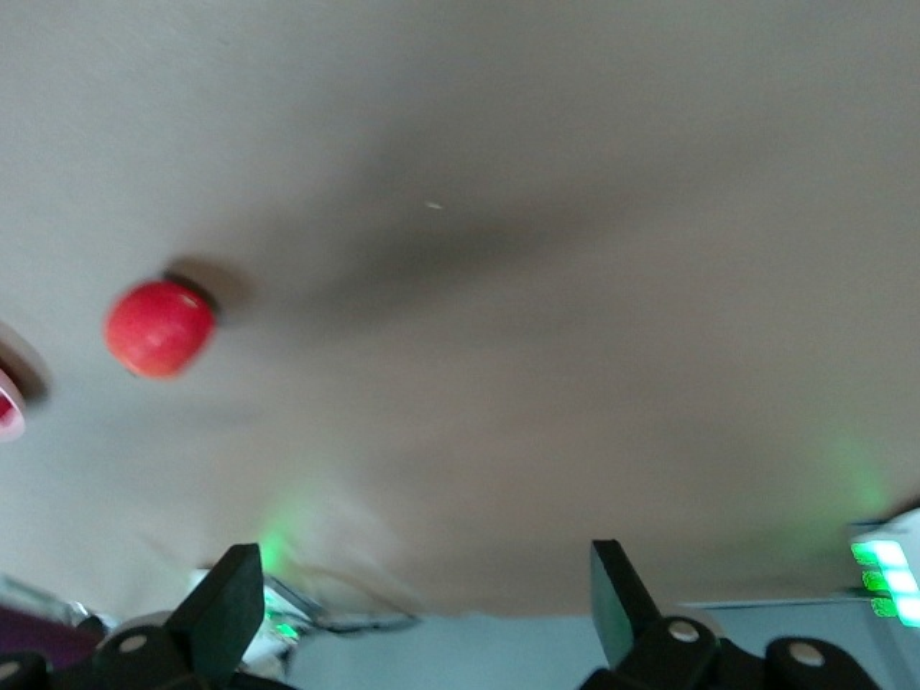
From the wrist cam's viewpoint, getting the tool on the apple means going up.
The gripper's remaining advance to be level with the apple is 25.6 centimetres.
To center on the apple, the arm must translate left.
